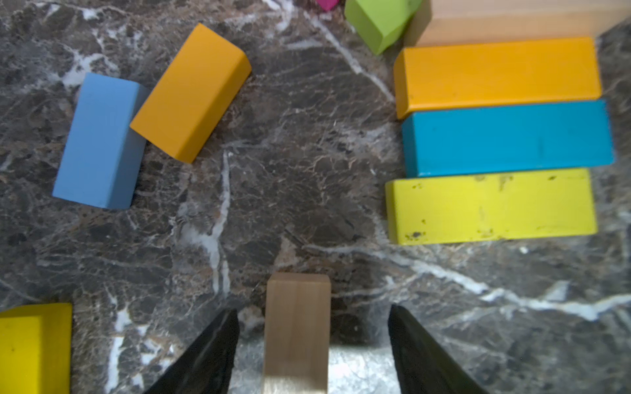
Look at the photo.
camera range to the light blue block near (99, 143) (centimetres): 11
3D dist the tan block near (296, 334) to the light blue block near (99, 143) (centimetres): 13
the light blue block near (99, 143) end-to-end length (centimetres): 6
